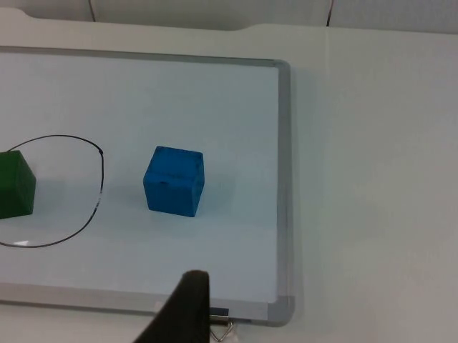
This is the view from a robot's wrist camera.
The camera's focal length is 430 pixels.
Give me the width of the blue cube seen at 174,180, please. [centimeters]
6 centimeters or so.
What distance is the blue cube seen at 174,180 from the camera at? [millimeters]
About 425 millimeters from the camera.
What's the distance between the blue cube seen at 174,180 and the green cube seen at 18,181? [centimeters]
~15 centimeters
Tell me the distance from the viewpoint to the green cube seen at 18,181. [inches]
Roughly 17 inches from the viewpoint.
